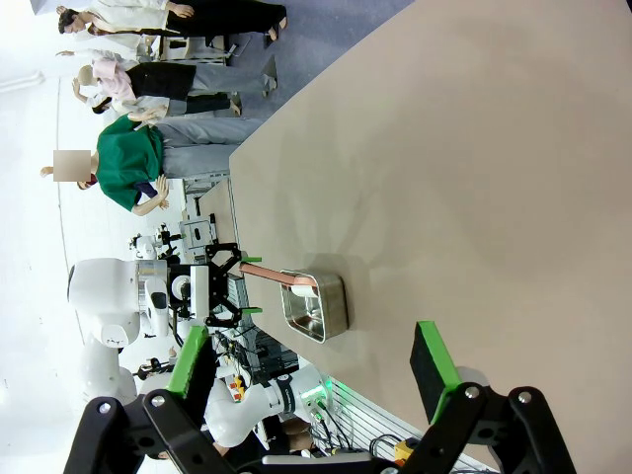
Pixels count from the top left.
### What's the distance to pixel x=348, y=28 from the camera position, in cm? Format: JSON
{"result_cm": 185.7}

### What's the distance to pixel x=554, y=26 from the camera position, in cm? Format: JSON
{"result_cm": 22.9}

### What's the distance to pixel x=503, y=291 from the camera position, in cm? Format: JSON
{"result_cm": 34.2}

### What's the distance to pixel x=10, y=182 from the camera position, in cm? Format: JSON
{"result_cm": 326.9}

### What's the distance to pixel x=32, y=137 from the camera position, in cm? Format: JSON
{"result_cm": 342.9}

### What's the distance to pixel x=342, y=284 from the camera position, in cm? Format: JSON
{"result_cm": 63.2}

